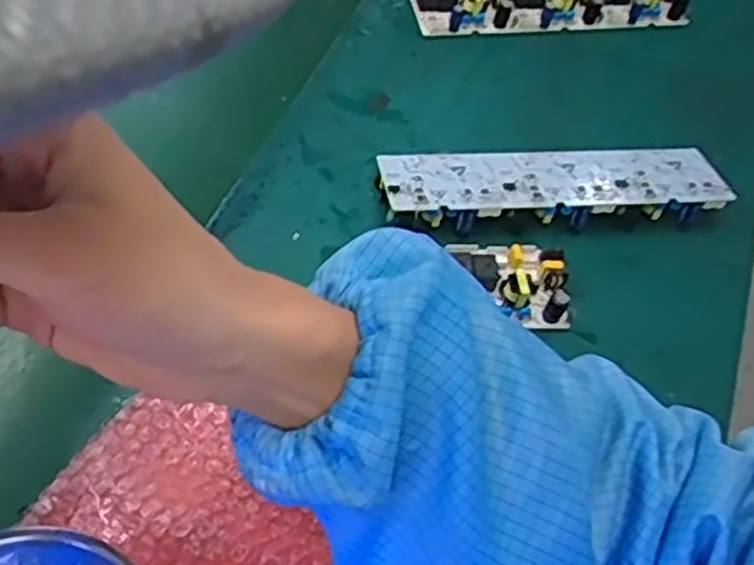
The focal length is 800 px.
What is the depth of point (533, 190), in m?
0.528
